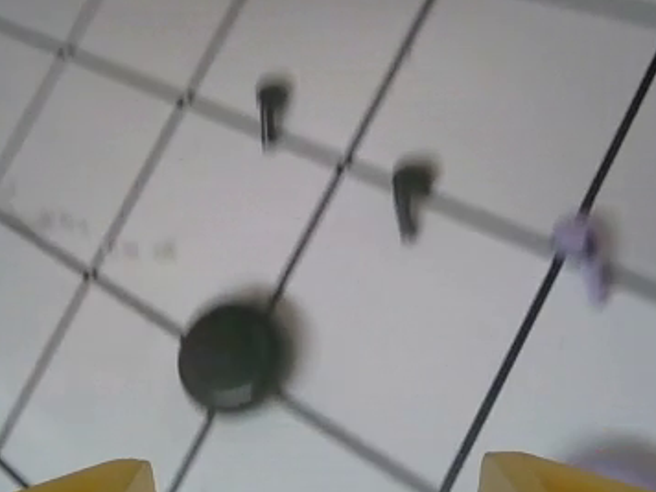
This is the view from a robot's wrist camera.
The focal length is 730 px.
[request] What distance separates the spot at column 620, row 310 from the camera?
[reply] 25.8 cm.
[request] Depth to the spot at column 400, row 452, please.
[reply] 27.5 cm.
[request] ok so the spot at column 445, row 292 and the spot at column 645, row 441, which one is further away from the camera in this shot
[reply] The spot at column 445, row 292.
